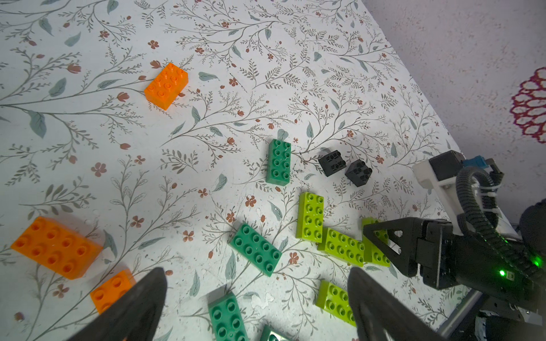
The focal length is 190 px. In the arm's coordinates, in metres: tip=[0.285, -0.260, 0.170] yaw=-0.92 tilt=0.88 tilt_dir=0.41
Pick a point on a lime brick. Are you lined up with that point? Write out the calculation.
Lime brick: pixel (338, 244)
Going straight down, the gripper lands at: (224, 260)
Offset right in the image ≈ 0.159 m
Offset up in the image ≈ 0.016 m
Image right, in the arm's axes = (cos(yaw), sin(yaw)) = (cos(-0.92), sin(-0.92)) = (0.606, -0.796)
Image up, in the arm's axes = (-sin(yaw), cos(yaw)) = (0.796, 0.606)
Move = offset right × image right + offset up × image up = 0.159 × (0.606, -0.796) + 0.016 × (0.796, 0.606) = (0.109, -0.117) m
Goal = tip + move = (0.285, -0.260) + (0.109, -0.117) = (0.394, -0.377) m
Distance to move = √(0.109² + (-0.117)²) = 0.160 m
Lined up (within 0.02 m)? 0.160 ≥ 0.02, so no
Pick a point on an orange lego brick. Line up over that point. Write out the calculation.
Orange lego brick: pixel (48, 243)
Going straight down, the gripper lands at: (224, 260)
Offset right in the image ≈ -0.177 m
Offset up in the image ≈ 0.018 m
Image right, in the arm's axes = (cos(yaw), sin(yaw)) = (cos(-0.92), sin(-0.92)) = (0.606, -0.796)
Image up, in the arm's axes = (-sin(yaw), cos(yaw)) = (0.796, 0.606)
Move = offset right × image right + offset up × image up = -0.177 × (0.606, -0.796) + 0.018 × (0.796, 0.606) = (-0.093, 0.152) m
Goal = tip + move = (0.285, -0.260) + (-0.093, 0.152) = (0.192, -0.108) m
Distance to move = √((-0.093)² + 0.152²) = 0.178 m
Lined up to begin with (within 0.02 m)? 0.178 ≥ 0.02, so no
